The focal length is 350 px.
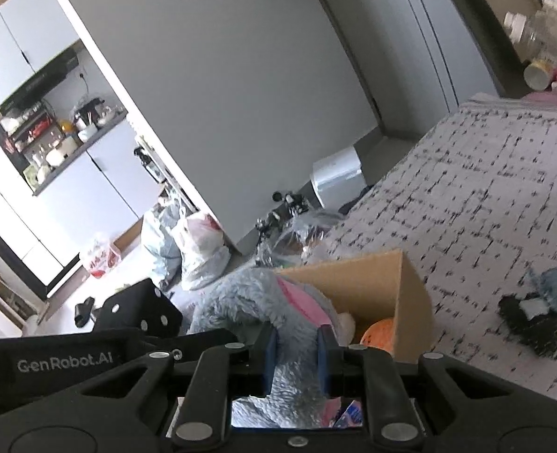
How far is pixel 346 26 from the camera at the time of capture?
135.0 cm

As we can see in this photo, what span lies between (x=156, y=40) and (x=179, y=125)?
0.344 meters

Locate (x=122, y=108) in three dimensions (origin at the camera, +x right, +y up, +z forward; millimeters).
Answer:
(-1101, 840, 2195)

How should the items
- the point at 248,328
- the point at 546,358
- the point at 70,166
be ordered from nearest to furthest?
the point at 248,328, the point at 546,358, the point at 70,166

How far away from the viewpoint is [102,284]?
207.8cm

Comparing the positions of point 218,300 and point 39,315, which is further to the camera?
point 39,315

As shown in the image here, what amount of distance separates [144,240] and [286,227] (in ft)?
2.498

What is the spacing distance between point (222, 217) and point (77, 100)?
1.877 metres

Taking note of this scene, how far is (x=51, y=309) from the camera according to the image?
236.2 cm

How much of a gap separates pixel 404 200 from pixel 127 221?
2287 millimetres

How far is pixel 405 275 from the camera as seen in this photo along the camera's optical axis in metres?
0.257

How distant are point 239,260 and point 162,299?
36.4cm

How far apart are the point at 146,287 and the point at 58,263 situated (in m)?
1.971

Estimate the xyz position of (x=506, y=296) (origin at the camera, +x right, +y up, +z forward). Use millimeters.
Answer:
(207, -61, 264)

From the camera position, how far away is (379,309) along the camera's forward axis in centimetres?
32.2

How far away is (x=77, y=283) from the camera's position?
240.5 centimetres

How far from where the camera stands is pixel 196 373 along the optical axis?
77mm

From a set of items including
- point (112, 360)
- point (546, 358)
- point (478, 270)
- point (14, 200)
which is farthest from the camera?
point (14, 200)

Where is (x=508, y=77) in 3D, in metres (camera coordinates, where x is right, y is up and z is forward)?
(0.477, 0.325, 0.571)

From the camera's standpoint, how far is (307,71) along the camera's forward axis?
140.7 centimetres

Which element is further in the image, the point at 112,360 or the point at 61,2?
the point at 61,2

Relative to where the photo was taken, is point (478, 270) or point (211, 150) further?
point (211, 150)

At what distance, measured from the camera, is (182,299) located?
1453 mm
